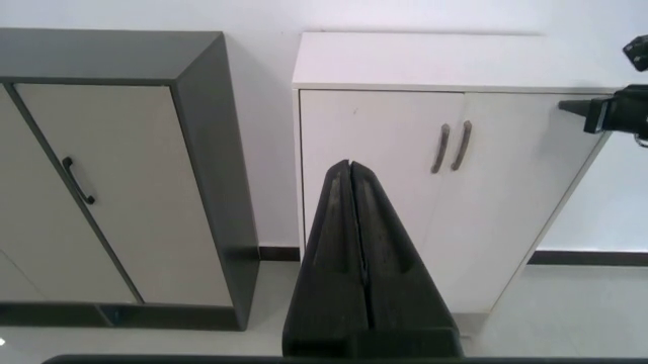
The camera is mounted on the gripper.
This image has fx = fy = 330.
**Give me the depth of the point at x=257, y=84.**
About 751 mm from the camera.

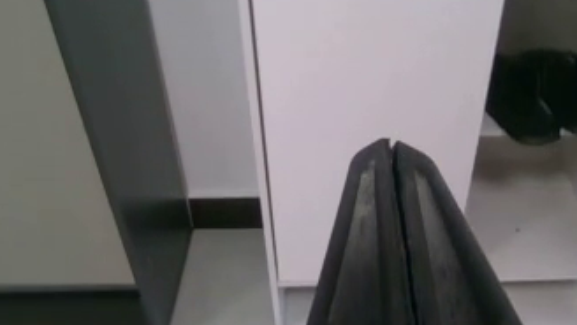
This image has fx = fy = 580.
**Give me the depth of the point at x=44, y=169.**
About 681 mm from the camera.

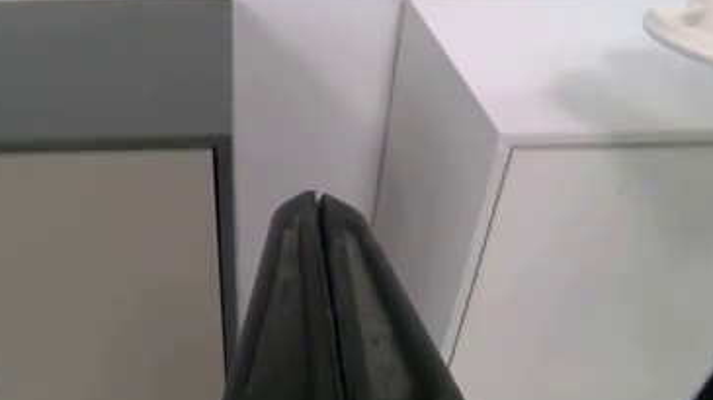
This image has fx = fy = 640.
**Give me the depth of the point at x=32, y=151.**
About 369 mm from the camera.

